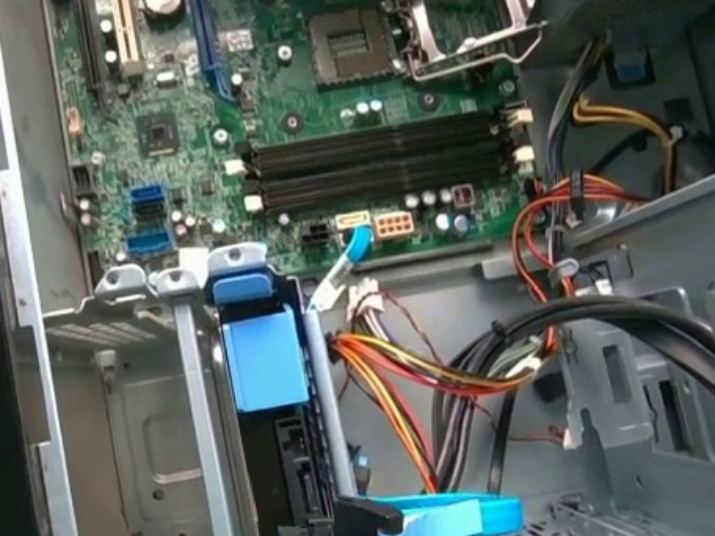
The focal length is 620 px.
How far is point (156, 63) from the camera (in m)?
0.334
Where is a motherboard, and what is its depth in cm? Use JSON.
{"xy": [245, 105], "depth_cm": 33.1}
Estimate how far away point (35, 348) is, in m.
0.170
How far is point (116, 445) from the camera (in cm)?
32.8
